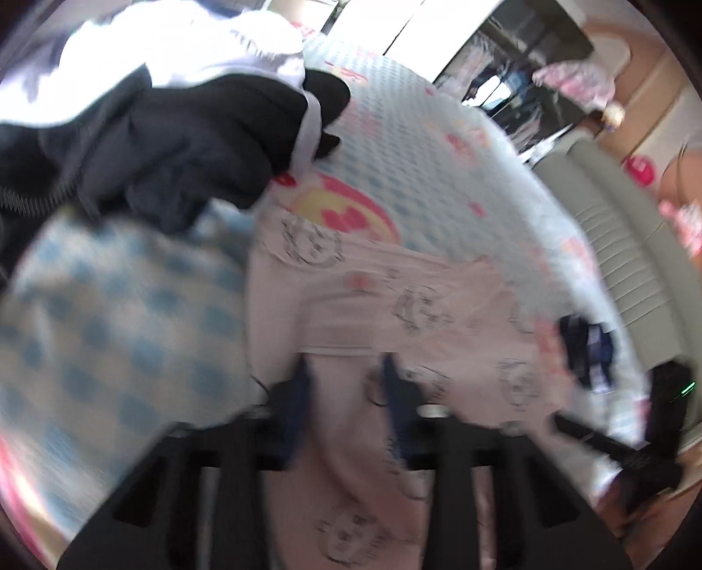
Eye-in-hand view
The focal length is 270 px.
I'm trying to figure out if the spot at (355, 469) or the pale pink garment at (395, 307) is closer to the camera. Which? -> the spot at (355, 469)
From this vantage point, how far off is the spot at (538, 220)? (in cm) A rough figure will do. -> 62 centimetres
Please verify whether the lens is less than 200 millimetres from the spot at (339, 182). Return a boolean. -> false
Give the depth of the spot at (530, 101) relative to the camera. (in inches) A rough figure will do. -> 53 inches
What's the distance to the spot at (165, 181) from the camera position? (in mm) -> 123 millimetres
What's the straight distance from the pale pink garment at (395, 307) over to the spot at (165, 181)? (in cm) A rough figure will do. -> 17 centimetres
